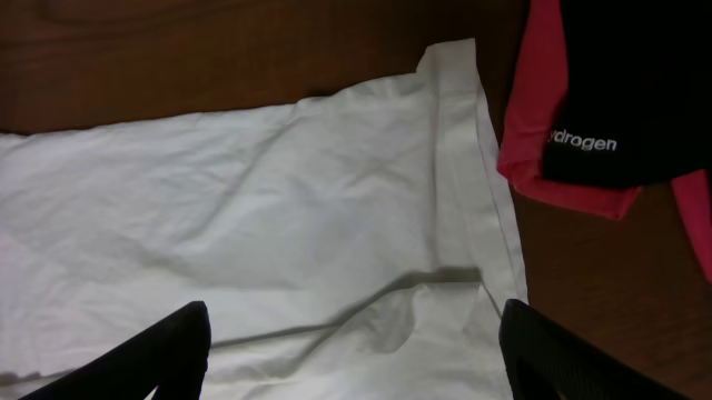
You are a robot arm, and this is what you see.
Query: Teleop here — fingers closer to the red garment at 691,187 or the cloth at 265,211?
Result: cloth
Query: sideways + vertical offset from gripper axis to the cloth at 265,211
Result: left: 7.5 cm and down: 6.6 cm
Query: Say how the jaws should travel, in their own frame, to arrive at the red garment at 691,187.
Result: right: 23.5 cm, down: 2.5 cm and forward: 16.0 cm
